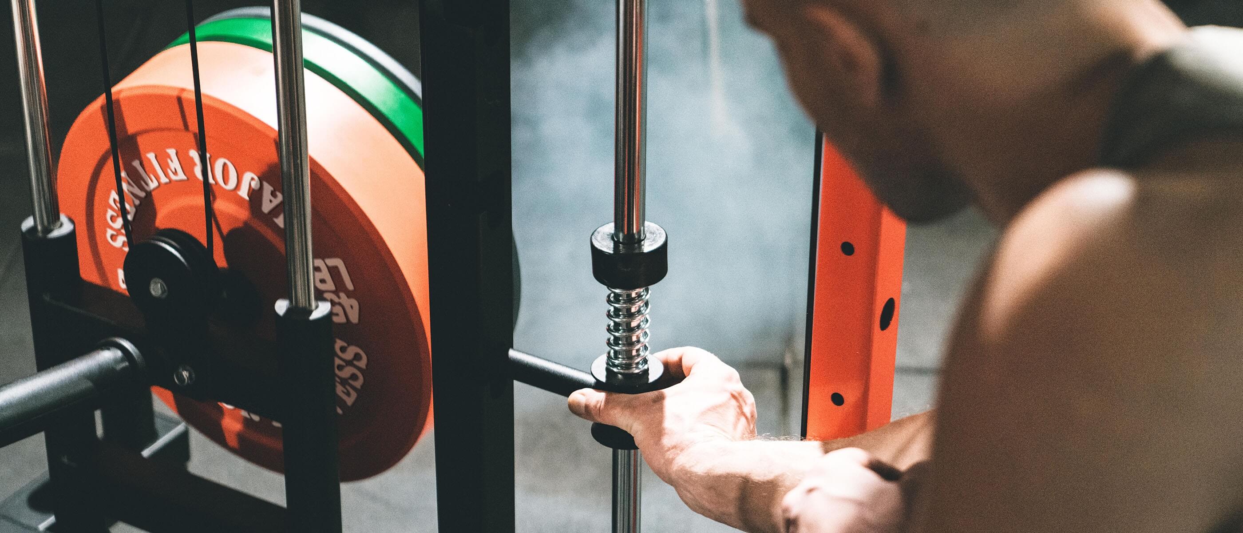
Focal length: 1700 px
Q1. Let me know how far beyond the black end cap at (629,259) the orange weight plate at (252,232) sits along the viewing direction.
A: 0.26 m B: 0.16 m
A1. A

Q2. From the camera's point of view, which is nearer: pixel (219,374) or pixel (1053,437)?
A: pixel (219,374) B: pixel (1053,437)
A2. B

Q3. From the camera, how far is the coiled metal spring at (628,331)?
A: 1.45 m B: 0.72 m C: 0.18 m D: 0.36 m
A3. A

